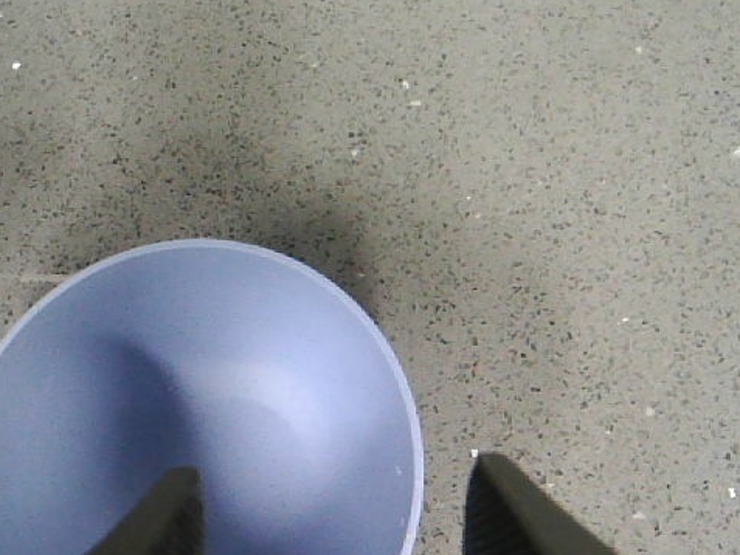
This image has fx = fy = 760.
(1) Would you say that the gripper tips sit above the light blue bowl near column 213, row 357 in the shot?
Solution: No.
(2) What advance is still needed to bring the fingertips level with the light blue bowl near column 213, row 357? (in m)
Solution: Roughly 0.174m ahead of the tips.
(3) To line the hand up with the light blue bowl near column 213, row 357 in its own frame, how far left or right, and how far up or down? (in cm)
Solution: It's 4.7cm left and 5.0cm down.
